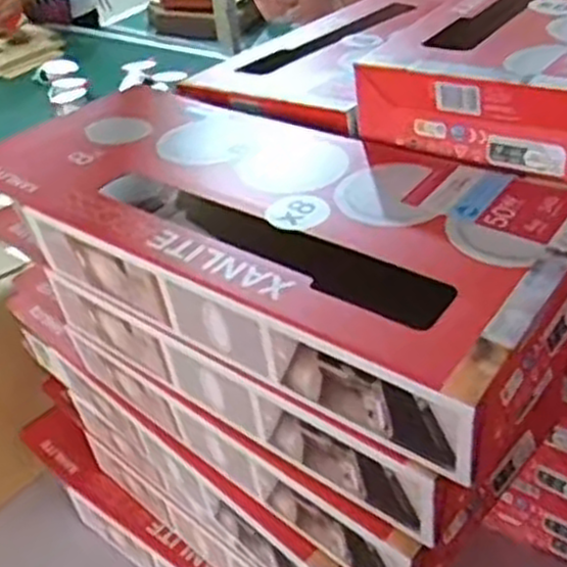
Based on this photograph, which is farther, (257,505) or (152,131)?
(152,131)

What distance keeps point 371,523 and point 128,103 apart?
0.380 meters

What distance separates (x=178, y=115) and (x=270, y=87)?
0.574ft

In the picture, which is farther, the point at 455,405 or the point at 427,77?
the point at 427,77

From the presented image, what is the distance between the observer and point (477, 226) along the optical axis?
0.459 m

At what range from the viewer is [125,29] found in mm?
2036

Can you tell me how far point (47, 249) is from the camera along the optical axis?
0.550m

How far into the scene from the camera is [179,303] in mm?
473

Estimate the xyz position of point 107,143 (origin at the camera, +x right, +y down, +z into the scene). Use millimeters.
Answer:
(-128, -102, 590)

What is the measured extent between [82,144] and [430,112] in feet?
0.825

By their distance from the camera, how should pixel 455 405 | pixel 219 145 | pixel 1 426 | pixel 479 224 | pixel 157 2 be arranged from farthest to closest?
pixel 157 2 → pixel 1 426 → pixel 219 145 → pixel 479 224 → pixel 455 405

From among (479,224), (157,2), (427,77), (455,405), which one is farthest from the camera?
(157,2)

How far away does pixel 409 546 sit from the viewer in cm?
45.2

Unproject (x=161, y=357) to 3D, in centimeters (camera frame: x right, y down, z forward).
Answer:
(-7.9, 4.7, 53.4)

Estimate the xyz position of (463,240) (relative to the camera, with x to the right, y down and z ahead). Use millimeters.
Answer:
(101, -24, 451)

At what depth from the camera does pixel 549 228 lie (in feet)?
1.475

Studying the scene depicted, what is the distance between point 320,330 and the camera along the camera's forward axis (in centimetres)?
40.7

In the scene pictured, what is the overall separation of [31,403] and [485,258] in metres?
0.560

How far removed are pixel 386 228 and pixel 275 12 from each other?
1152mm

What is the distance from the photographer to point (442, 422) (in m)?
0.380

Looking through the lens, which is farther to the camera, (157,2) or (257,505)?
(157,2)

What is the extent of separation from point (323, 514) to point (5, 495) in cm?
47.2

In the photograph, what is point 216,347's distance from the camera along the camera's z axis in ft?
1.557
